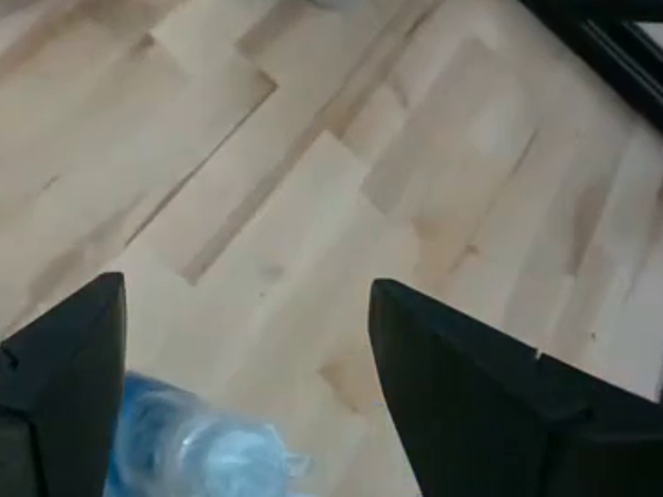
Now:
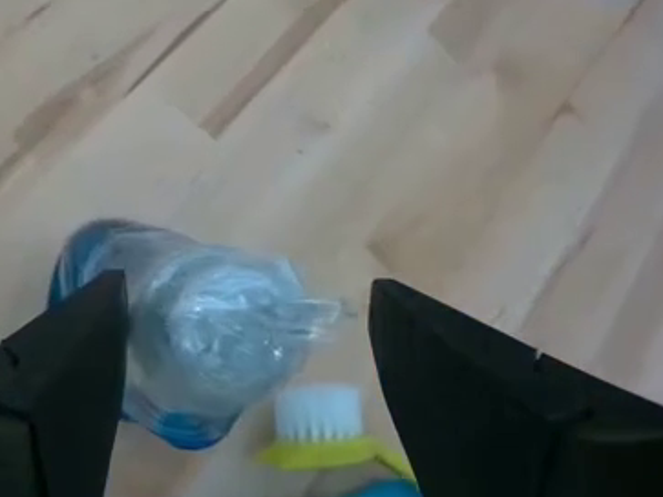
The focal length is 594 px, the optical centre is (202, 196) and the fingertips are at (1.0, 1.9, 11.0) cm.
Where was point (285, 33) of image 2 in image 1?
[248, 195]
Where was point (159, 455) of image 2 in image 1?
out of view
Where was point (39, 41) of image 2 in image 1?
[49, 208]
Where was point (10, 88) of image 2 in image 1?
[26, 248]
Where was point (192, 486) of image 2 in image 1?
out of view
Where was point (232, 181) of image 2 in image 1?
[208, 321]
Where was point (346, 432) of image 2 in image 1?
out of view
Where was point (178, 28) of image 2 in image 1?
[163, 192]
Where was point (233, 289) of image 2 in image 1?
[240, 448]
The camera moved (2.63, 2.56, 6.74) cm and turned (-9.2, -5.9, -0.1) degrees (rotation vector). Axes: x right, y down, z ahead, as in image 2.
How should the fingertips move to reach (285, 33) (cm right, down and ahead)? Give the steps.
In image 1: (248, 195)
Lens distortion: small
Corrected for the turn = (248, 195) rotated by (9.2, 5.9, 0.1) degrees = (312, 98)
Disparity in y = 98 - 33 = 65 px
Pixels from centre = 98 - 196 = -98 px
Depth = (focal length * move down - pixels from centre * move ahead) / disparity = (594 * 2.56 - (-98) * 6.74) / 65 = (1520.64 - (-660.52)) / 65 = 2181.16 / 65 = 33.6 cm
Right of the camera = (x - centre x) * depth / focal length = (285 - 202) * 33.6 / 594 = 4.7 cm
Down from the camera = (y - centre y) * depth / focal length = (33 - 196) * 33.6 / 594 = -9.2 cm
Offset = (right, down, depth) - fingertips = (4.7, -9.2, 33.6) - (1.0, 1.9, 11.0) = (3.7, -11.1, 22.6) cm
Between the fingers? no
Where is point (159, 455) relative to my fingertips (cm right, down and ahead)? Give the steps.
In image 1: out of view, so can't triangulate
Depth by eye: about 26.6 cm
Right of the camera = (x - centre x) * depth / focal length = (159 - 202) * 26.6 / 594 = -1.9 cm
Down from the camera = (y - centre y) * depth / focal length = (455 - 196) * 26.6 / 594 = 11.6 cm
Offset = (right, down, depth) - fingertips = (-1.9, 11.6, 26.6) - (1.0, 1.9, 11.0) = (-2.9, 9.7, 15.6) cm
Between the fingers? no
